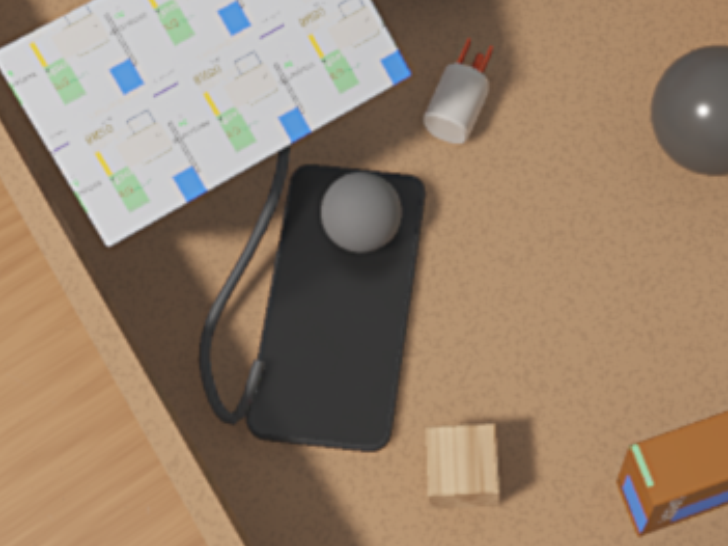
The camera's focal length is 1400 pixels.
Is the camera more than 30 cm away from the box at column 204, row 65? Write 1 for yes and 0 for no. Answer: 1
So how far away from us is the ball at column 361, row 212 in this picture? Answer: 68.1 cm
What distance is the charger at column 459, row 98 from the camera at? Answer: 71.9 cm
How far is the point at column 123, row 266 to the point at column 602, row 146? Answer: 25.8 cm
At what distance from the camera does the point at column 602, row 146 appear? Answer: 73.3 cm
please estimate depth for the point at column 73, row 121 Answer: 62.8 cm
